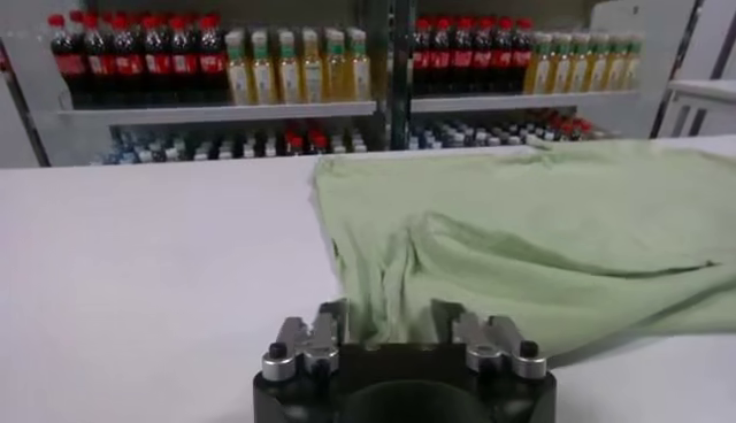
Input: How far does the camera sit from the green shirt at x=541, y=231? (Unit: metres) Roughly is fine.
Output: ~0.35 metres.
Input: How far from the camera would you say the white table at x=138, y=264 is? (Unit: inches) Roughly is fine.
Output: ~12 inches.
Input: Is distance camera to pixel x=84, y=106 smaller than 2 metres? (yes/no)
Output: Yes.
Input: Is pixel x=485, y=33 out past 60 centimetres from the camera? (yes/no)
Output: Yes.
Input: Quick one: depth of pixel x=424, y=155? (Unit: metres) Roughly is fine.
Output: ~0.51 metres.
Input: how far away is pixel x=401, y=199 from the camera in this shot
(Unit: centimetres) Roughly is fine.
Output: ~40 centimetres.
